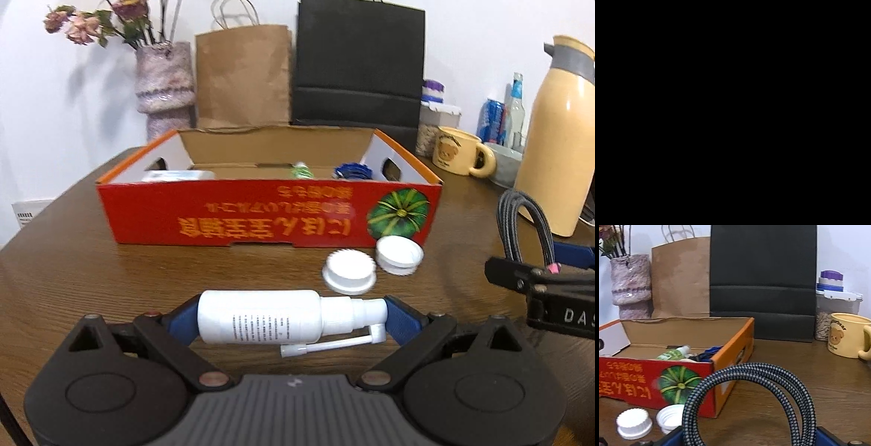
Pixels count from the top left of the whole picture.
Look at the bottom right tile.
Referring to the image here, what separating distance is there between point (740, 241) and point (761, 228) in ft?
0.188

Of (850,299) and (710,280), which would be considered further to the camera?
(710,280)

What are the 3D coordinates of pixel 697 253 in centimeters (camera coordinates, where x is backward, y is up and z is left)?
(-59.2, 22.6, 10.2)

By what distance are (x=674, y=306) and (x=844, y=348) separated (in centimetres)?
45.8

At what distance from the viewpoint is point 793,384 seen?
137mm

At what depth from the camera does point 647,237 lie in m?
0.675

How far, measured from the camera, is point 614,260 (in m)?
0.585

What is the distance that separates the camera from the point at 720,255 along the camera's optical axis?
52.7cm

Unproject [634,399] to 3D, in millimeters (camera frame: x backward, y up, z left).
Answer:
(-267, -77, 131)

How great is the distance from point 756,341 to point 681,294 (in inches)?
10.14

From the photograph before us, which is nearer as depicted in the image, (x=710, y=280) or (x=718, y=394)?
(x=718, y=394)

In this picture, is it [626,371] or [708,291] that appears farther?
[708,291]

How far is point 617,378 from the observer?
262mm

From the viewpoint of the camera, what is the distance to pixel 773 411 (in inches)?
10.11

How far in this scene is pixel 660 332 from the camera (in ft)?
1.609

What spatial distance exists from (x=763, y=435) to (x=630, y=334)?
42.4 centimetres

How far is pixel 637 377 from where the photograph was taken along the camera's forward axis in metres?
0.252
